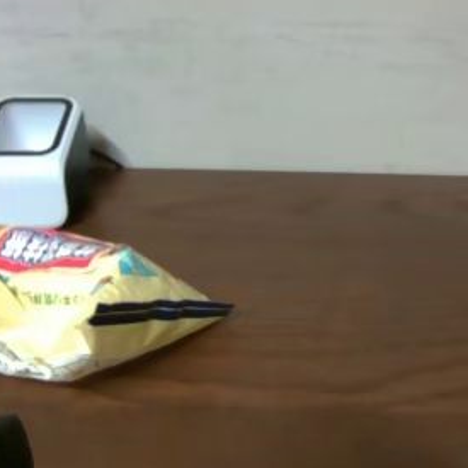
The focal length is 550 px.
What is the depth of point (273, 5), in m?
0.528
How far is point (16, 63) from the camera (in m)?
0.558
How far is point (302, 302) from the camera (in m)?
0.410
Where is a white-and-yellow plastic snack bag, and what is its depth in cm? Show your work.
Position in the image: (46, 303)
Edge pixels: (23, 375), (43, 230)
Span in pixels = sqrt((43 - 23)**2 + (375 - 230)**2) = 146 px
Actual span ~ 9.4 cm
Distance from the camera = focal length * actual span / span in pixels = 550 * 9.4 / 146 = 35.4 cm
